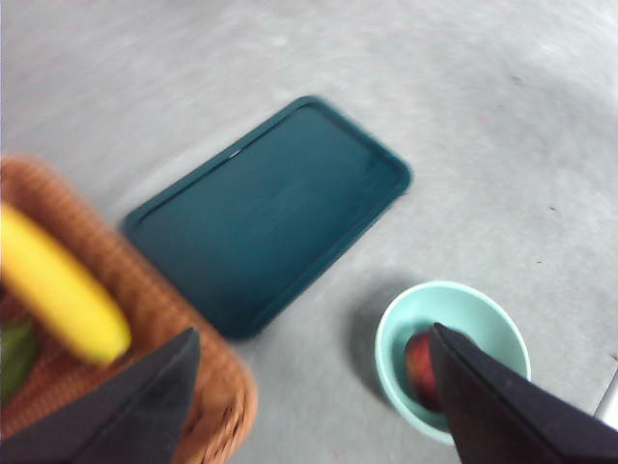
If something is placed just left of the banana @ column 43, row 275 in the picture, is it on the side of the banana that faces the red apple? Answer in JSON.
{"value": "no"}
Is it false that the red apple sits right of the photo's centre? Answer in JSON.
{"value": "no"}
In top-left-origin pixel coordinates, is the y of the banana minus the y of the red apple positive or negative? Answer in JSON.
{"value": "negative"}
Rejecting the object shown higher in the frame, which of the red apple or the banana would be chosen? Answer in JSON.
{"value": "the red apple"}
If a tool sits on the right side of the banana in the camera's view and pushes it sideways, will the banana move away from the gripper? Answer in JSON.
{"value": "yes"}
